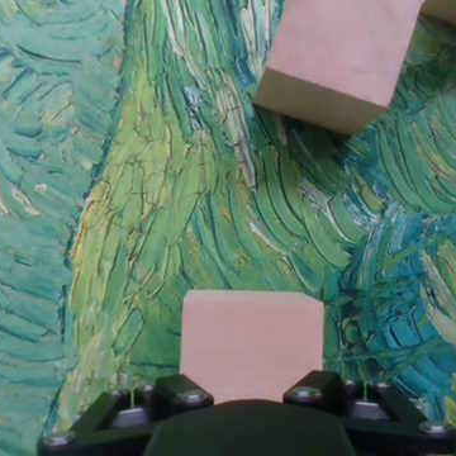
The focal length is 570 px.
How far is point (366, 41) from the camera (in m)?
0.26
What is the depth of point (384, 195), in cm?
31.5
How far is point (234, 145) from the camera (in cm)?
30.6
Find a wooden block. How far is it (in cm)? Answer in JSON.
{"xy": [250, 329], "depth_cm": 24.4}
